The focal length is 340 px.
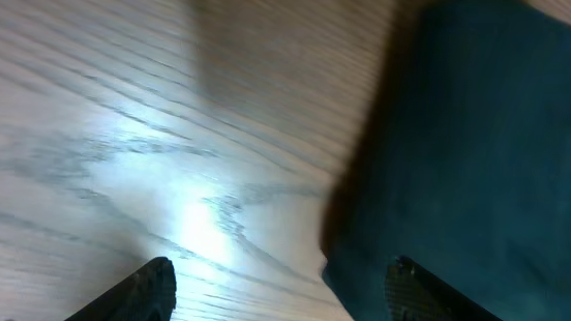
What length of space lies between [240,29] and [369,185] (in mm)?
106

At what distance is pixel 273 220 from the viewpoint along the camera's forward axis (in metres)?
0.21

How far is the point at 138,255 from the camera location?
20.1 cm

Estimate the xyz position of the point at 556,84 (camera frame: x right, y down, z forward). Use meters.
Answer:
(0.137, -0.038, 0.169)

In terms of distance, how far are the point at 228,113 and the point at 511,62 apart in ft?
0.47

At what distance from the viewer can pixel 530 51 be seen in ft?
0.53

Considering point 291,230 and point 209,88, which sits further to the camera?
point 291,230

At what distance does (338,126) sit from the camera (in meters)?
0.19

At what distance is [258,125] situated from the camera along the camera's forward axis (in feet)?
0.60

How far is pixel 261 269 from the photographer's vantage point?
22.4 centimetres

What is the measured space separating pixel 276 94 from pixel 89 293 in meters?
0.17

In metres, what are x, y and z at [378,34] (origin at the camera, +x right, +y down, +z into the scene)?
(0.049, -0.067, 0.178)

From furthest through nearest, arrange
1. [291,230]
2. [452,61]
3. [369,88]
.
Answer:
[291,230]
[369,88]
[452,61]

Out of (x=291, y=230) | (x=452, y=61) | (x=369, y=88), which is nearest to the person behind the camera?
(x=452, y=61)

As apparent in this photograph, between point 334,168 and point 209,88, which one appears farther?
point 334,168

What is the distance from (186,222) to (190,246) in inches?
0.72

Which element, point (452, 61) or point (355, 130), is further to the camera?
point (355, 130)

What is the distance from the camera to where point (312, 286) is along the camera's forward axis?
9.42 inches

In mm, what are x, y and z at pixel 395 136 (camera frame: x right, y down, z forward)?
(58, -13, 177)

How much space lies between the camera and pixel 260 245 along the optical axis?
0.710 feet

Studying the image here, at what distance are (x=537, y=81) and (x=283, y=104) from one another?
0.13 metres

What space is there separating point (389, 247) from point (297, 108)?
0.09 metres

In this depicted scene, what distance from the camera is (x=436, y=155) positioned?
0.17 metres
